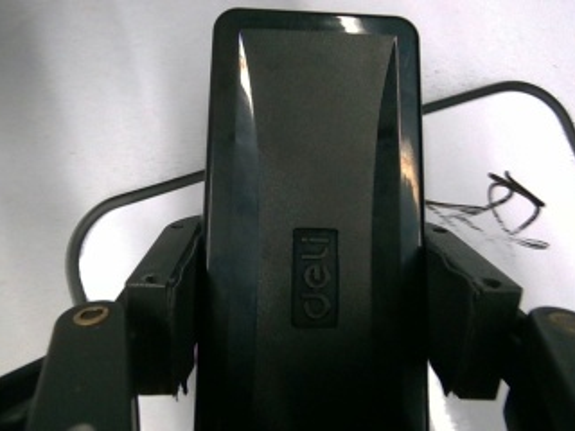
- far object the point at 498,126 vs the point at 277,144: point at 498,126
- viewer distance to the black block-shaped eraser @ 315,180 (millimeters): 79
- camera-nearest of the point at 430,288 and the point at 47,194: point at 430,288
- which farther the point at 9,241 vs the point at 462,35: point at 462,35
- measured depth of the point at 365,92 (millimeters): 81
- d(the point at 277,144, the point at 9,241) (millimeters): 84
